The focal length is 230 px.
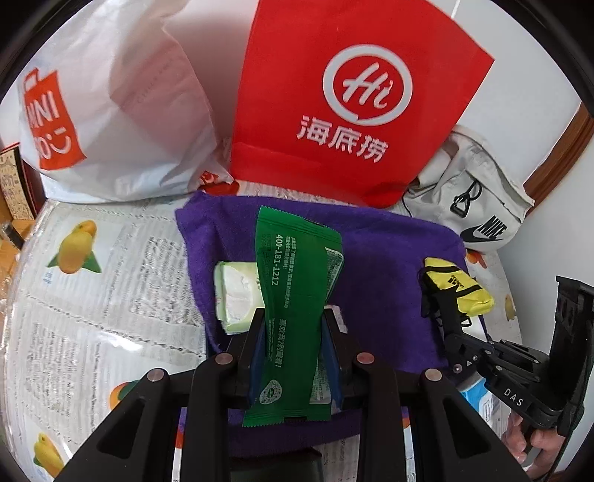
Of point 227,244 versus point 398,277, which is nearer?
point 227,244

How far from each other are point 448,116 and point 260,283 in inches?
9.78

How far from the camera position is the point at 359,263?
24.4 cm

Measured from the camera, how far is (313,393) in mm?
113

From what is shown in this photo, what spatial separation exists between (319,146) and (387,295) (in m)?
0.176

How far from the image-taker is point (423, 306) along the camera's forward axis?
23.5 cm

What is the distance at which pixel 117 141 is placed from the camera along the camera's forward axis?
0.118 m

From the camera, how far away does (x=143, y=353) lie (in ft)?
0.470

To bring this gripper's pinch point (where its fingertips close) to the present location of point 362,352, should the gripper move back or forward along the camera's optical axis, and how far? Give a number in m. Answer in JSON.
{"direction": "back", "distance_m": 0.049}

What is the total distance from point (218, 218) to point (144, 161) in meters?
0.089

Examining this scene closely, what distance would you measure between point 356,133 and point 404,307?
7.70 inches

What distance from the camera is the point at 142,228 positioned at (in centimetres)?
19.4

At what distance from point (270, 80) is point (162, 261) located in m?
0.192

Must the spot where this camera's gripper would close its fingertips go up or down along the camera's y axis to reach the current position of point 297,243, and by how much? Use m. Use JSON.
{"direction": "up", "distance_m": 0.042}

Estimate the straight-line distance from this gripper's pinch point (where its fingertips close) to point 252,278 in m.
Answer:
0.055

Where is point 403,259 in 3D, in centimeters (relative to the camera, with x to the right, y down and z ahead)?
(14.0, 0.2, 26.7)

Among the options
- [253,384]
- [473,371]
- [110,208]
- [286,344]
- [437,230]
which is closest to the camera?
[253,384]

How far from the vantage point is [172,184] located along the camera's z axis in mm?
197

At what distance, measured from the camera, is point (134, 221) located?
0.195 m

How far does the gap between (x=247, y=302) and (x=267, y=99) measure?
0.592 feet

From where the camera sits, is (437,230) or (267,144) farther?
(437,230)

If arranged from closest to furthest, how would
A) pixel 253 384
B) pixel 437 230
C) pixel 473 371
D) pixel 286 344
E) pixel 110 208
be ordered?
pixel 253 384 < pixel 286 344 < pixel 473 371 < pixel 110 208 < pixel 437 230

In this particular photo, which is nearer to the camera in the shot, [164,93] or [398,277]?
[164,93]

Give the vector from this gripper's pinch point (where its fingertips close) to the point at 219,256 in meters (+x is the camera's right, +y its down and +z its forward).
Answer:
(-0.059, -0.036, 0.047)

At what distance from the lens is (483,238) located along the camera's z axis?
305mm

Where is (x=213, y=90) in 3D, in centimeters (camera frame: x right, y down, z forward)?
(-8.6, -18.1, 18.7)

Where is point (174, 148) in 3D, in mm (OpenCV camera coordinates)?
(-110, -100, 173)
